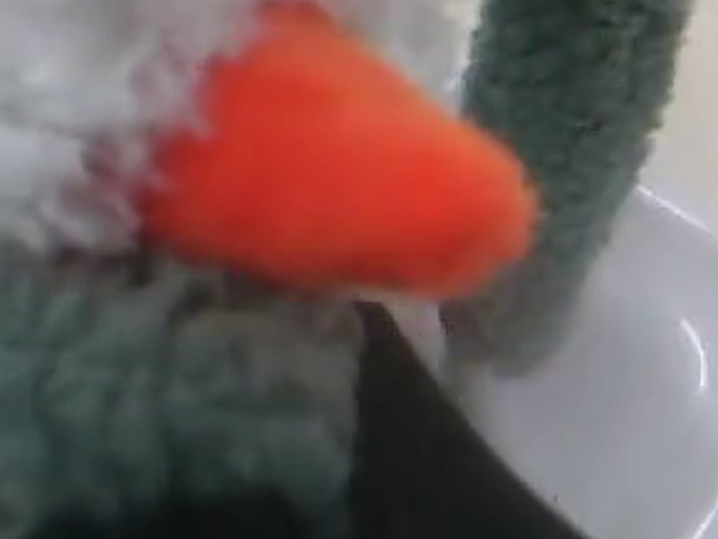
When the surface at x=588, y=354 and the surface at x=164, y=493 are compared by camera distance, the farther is the surface at x=588, y=354.
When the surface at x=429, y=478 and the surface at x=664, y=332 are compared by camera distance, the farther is the surface at x=664, y=332.
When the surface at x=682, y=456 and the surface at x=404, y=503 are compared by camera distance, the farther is the surface at x=682, y=456.
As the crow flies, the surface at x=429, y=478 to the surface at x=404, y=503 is 4 mm.
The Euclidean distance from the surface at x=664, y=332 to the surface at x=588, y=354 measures 15 mm.
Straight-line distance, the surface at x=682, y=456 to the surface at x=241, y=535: 155 mm.
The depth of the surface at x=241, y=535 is 76 mm.
